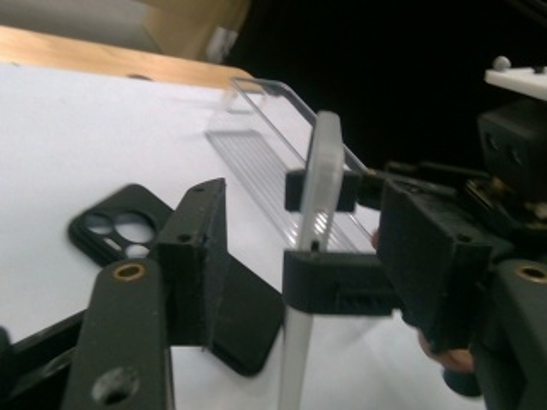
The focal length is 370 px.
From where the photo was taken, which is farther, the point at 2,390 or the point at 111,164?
the point at 111,164

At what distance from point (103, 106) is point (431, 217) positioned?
0.358 m

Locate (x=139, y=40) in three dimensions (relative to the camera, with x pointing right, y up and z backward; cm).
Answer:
(-77.5, 95.3, -211.9)

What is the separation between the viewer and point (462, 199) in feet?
0.573

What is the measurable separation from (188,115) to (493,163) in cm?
34.6

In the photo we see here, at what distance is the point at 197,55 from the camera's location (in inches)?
77.05

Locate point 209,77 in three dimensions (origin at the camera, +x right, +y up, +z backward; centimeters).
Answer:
(-10.1, 20.1, -58.3)

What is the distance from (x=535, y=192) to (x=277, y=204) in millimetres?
272

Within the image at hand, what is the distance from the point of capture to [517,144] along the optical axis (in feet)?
0.463

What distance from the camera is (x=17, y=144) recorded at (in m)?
0.277

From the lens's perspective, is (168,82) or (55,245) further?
(168,82)

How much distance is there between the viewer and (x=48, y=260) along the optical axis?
229 mm

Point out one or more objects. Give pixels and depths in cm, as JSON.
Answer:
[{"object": "black phone case", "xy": [248, 320], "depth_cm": 26.8}]

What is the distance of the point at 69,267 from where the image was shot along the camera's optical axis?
0.765 feet

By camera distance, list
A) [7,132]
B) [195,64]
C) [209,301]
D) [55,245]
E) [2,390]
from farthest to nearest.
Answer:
[195,64], [7,132], [55,245], [209,301], [2,390]

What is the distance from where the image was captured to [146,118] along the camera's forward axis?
15.14 inches

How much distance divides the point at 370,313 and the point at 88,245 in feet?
0.629

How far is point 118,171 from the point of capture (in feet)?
1.024
